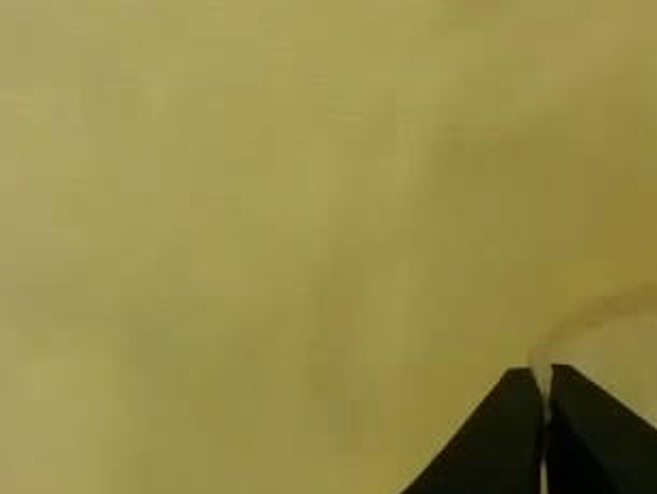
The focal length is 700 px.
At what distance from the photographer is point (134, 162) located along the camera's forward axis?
0.16 m

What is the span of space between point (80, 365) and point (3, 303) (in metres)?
0.02

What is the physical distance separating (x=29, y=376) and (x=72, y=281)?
21mm

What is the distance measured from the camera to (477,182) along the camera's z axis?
0.15 meters

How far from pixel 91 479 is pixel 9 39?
9.3 cm

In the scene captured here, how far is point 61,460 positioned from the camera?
0.512 ft

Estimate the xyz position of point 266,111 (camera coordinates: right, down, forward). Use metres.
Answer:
(-0.012, -0.029, 0.155)

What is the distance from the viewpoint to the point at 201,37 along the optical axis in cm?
15.7

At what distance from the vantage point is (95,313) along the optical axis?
0.518 ft

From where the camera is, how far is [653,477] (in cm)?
6.3

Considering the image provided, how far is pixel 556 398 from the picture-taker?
0.287ft

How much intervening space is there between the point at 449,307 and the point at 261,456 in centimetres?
5.1

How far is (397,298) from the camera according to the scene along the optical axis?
15.1 cm

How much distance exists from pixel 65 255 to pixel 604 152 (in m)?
0.12

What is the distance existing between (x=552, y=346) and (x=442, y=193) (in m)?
0.04

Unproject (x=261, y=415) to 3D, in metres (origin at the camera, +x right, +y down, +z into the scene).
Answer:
(-0.013, 0.036, 0.153)

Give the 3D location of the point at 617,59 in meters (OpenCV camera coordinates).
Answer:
(0.064, -0.042, 0.147)

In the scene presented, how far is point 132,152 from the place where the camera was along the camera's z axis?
0.519 feet
